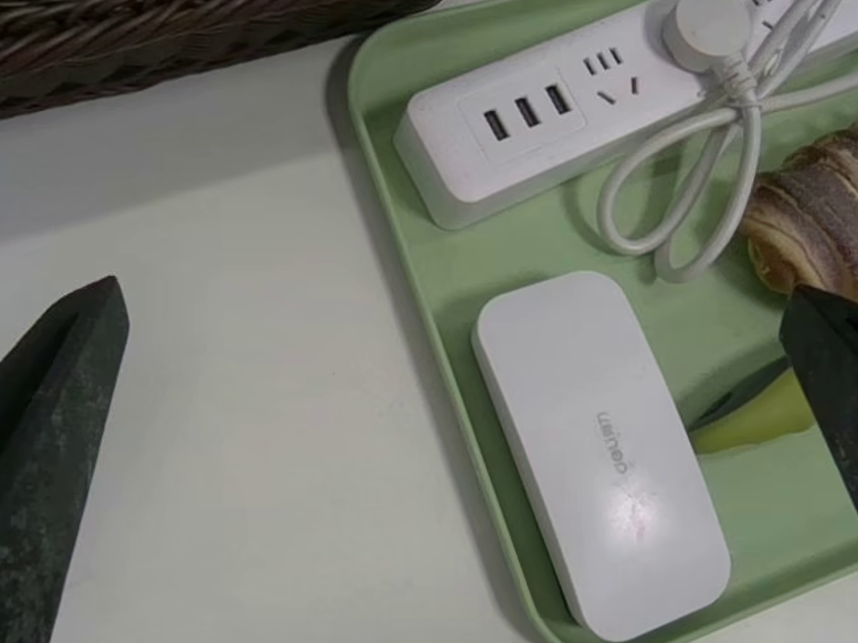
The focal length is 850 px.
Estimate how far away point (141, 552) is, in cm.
30.4
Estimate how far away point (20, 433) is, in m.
0.09
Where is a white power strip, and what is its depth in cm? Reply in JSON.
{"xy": [535, 116], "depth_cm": 32.8}
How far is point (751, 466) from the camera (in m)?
0.34
